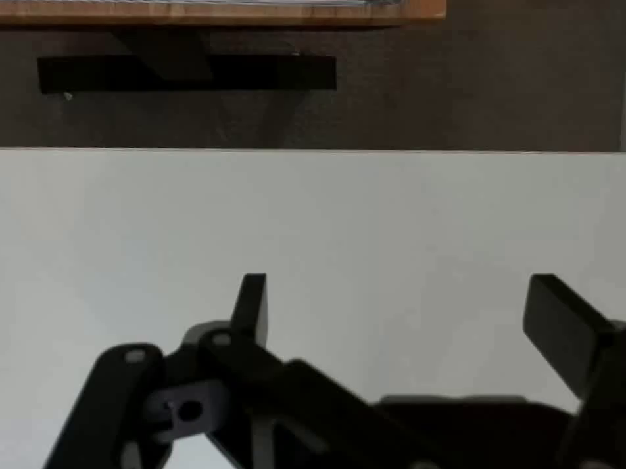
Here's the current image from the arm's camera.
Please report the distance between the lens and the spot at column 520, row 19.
1279 mm
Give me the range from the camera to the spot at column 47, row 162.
412 mm
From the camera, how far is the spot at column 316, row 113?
1248 mm
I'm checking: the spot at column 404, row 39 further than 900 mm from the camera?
yes
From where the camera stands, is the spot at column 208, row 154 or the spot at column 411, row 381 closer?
the spot at column 208, row 154
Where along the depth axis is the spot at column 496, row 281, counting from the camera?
489 mm
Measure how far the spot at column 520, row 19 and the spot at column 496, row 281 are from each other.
1063 mm
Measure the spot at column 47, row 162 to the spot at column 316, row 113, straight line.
904 mm
